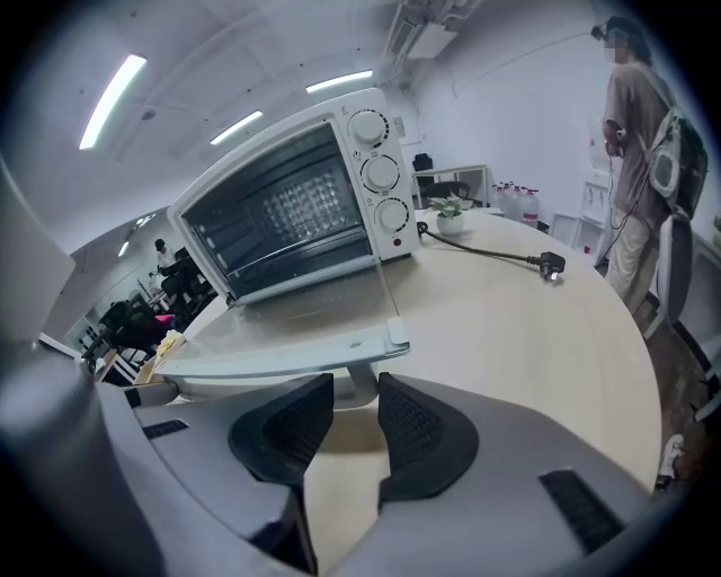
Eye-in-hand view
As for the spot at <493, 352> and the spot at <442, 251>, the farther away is the spot at <442, 251>.
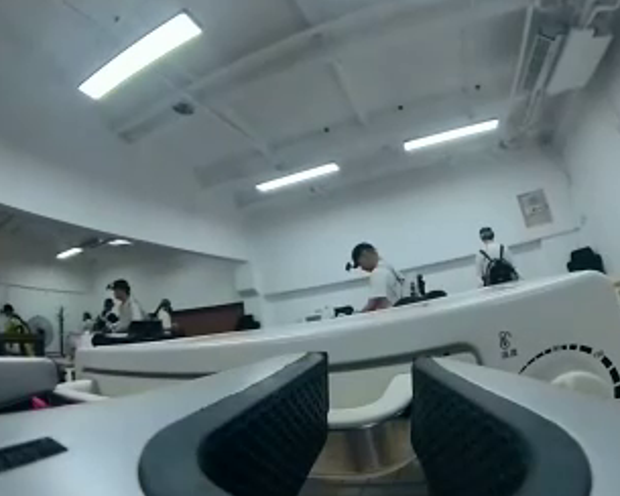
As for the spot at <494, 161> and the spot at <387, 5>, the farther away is the spot at <494, 161>.
